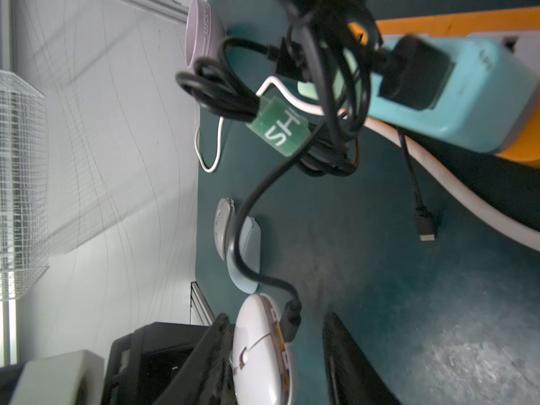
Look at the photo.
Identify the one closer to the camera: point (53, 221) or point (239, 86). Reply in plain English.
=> Of point (53, 221) and point (239, 86), the shallower in depth is point (239, 86).
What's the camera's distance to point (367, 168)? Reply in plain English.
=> Looking through the camera, point (367, 168) is about 18.3 centimetres away.
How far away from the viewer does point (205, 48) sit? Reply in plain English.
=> The distance from the camera to point (205, 48) comes out to 42.9 centimetres.
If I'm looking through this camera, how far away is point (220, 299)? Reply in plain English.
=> In camera coordinates, point (220, 299) has a depth of 47.3 centimetres.
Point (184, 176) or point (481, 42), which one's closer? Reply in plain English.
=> Of the two, point (481, 42) and point (184, 176), the one nearest the camera is point (481, 42).
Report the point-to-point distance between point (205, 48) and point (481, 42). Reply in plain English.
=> In the real scene, point (205, 48) and point (481, 42) are separated by 47.3 centimetres, point to point.
